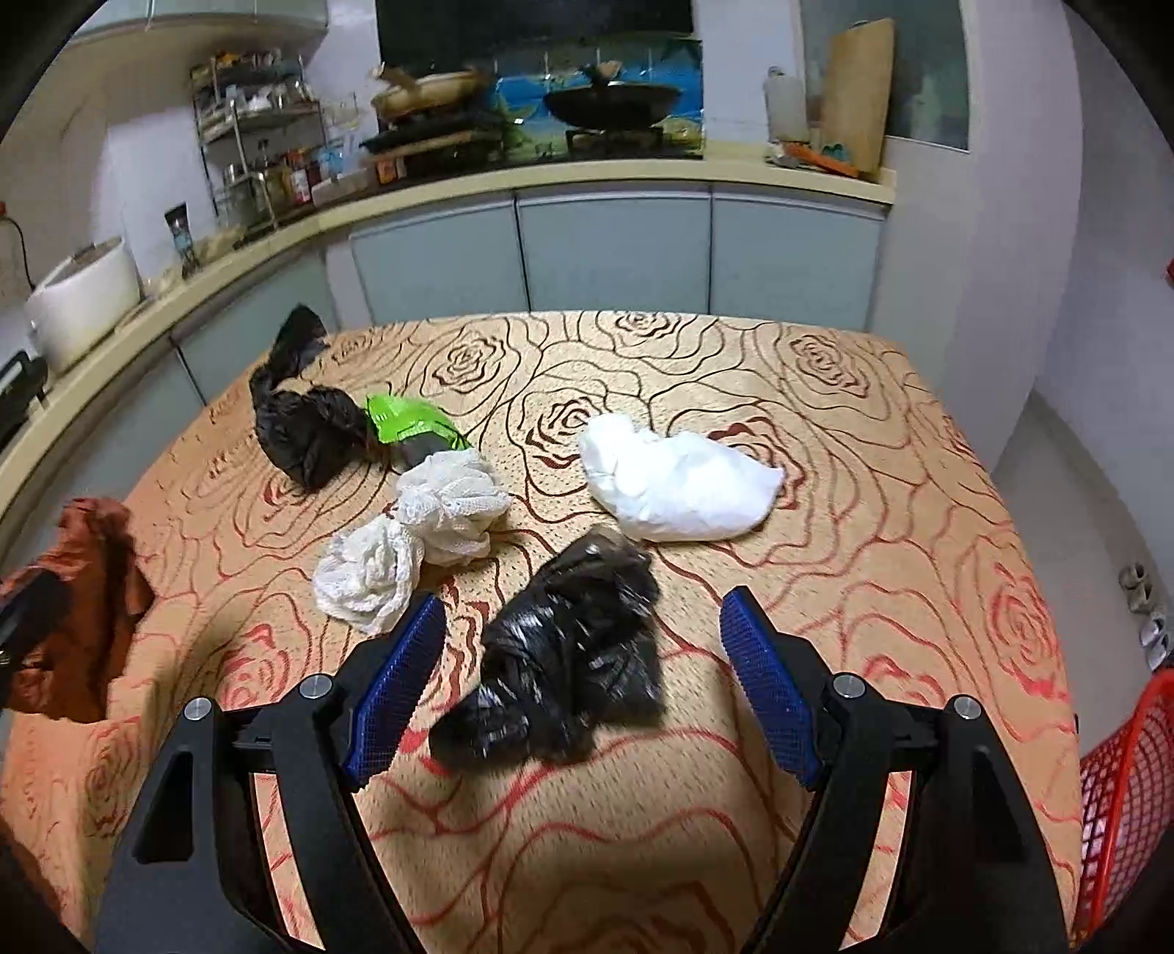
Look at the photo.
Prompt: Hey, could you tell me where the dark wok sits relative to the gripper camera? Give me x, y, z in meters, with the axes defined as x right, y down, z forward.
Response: 0.070, -0.773, 0.683

